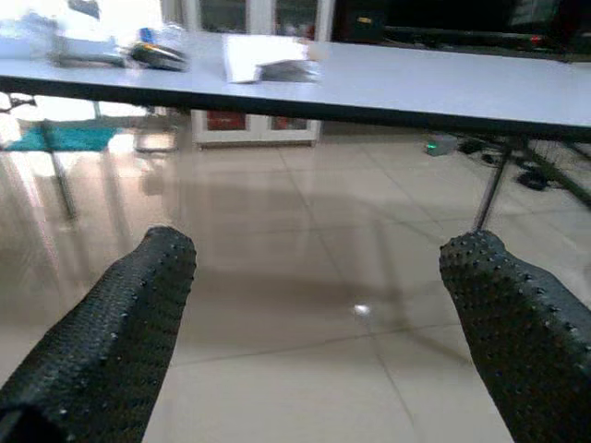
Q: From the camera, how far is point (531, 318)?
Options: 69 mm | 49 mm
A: 69 mm
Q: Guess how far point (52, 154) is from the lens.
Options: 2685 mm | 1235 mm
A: 1235 mm
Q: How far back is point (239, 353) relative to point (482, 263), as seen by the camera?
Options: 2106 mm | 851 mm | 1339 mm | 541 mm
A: 851 mm
